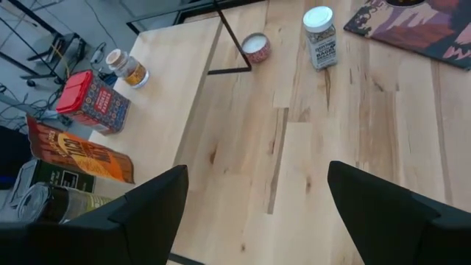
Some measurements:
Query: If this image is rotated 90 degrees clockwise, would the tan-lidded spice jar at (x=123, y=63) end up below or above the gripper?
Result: above
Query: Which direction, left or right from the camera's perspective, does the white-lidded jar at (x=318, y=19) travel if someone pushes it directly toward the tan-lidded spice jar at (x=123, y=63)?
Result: left
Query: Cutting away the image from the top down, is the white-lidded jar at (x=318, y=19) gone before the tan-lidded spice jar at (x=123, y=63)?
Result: yes
